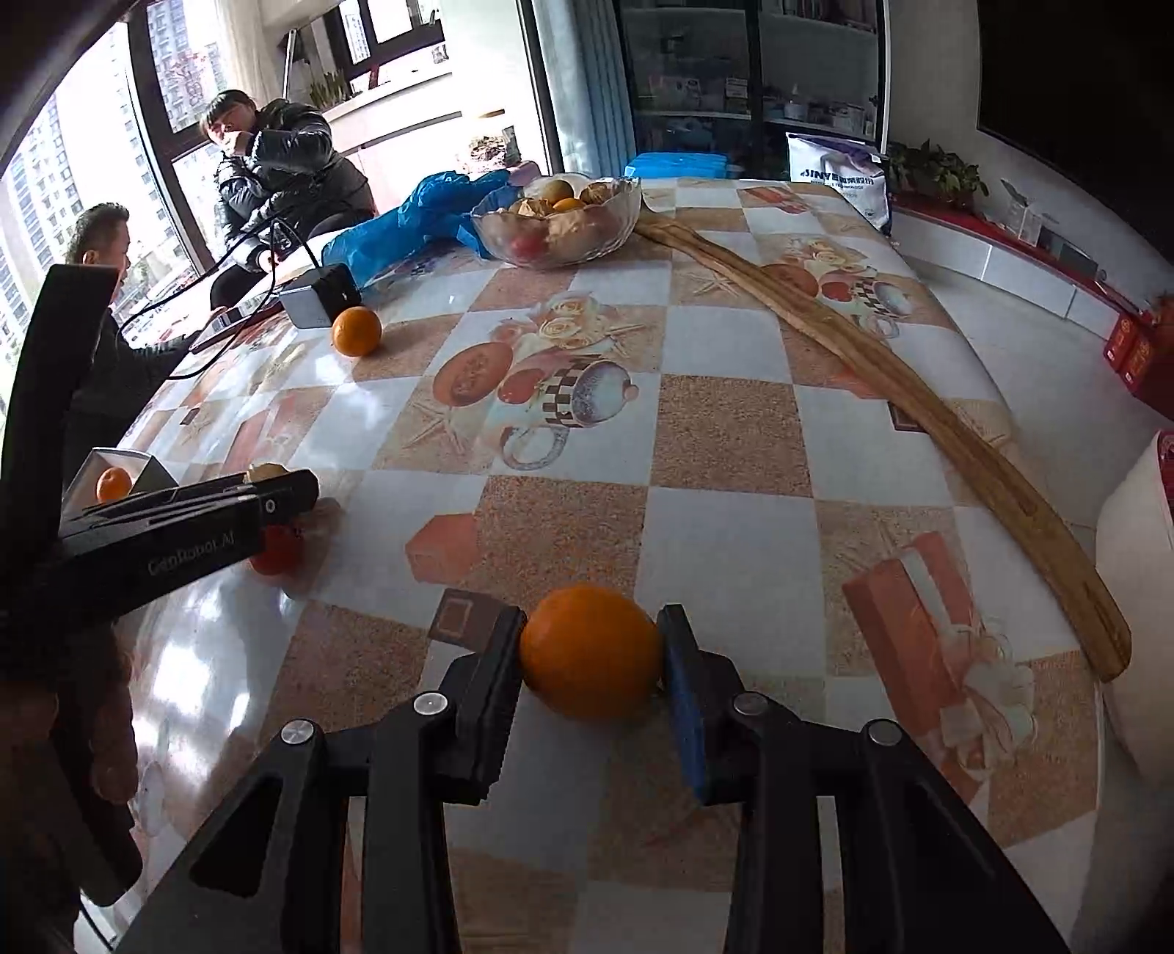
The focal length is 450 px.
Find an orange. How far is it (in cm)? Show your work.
Position in the image: (588, 643)
Edges: (520, 652), (661, 652)
Apparent size = 661 − 520 = 141 px
Physical size ≈ 3.1 cm
Distance = focal length × physical size ÷ apparent size = 450 × 3.1 ÷ 141 = 9.9 cm
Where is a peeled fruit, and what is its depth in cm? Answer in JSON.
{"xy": [556, 190], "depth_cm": 28.0}
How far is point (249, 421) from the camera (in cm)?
23.6
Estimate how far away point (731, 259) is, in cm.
24.8
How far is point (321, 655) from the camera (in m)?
0.14
